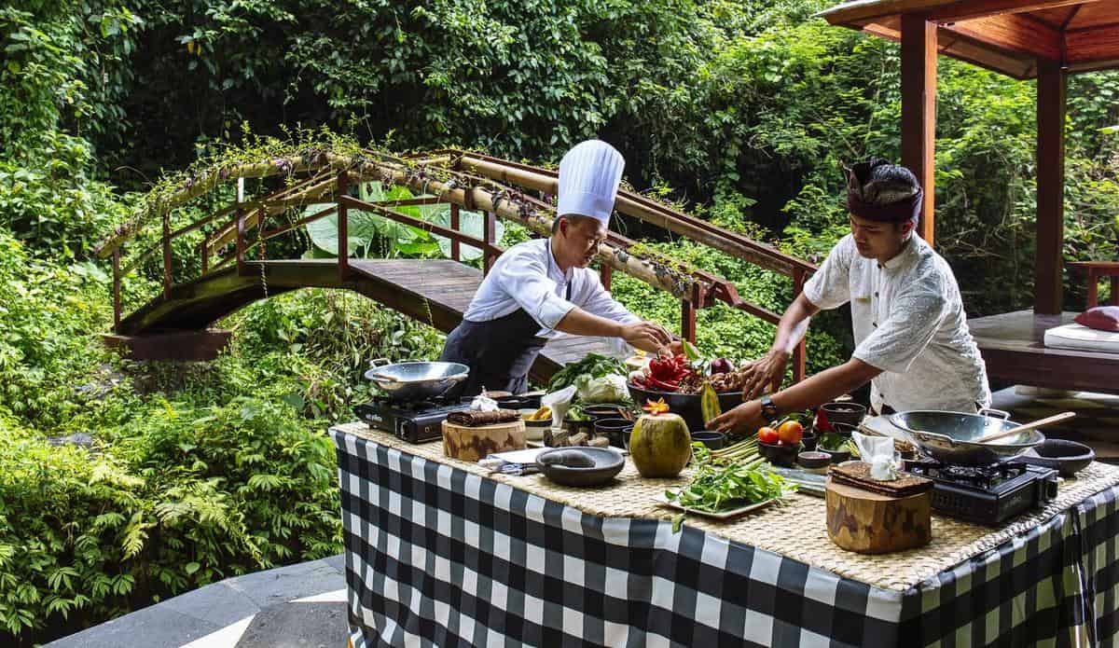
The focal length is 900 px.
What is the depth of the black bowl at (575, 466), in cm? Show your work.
Edge pixels: (536, 465), (624, 465)
Actual span ≈ 23.9 cm
Span in the image = 624 − 536 = 88 px
Depth = focal length × actual span / span in the image = 900 × 23.9 / 88 = 244.4 cm
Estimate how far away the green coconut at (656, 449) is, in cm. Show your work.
Edge pixels: (660, 413), (660, 478)
Actual span ≈ 17.7 cm
Span in the image = 478 − 413 = 65 px
Depth = focal length × actual span / span in the image = 900 × 17.7 / 65 = 245.1 cm
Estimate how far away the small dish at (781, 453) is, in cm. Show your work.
Edge pixels: (758, 448), (799, 450)
Actual span ≈ 11.6 cm
Span in the image = √((799 − 758)² + (450 − 448)²) = 41 px
Depth = focal length × actual span / span in the image = 900 × 11.6 / 41 = 254.6 cm
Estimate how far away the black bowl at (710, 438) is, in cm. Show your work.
Edge pixels: (691, 437), (726, 442)
Actual span ≈ 10.4 cm
Span in the image = √((726 − 691)² + (442 − 437)²) = 35 px
Depth = focal length × actual span / span in the image = 900 × 10.4 / 35 = 267.4 cm
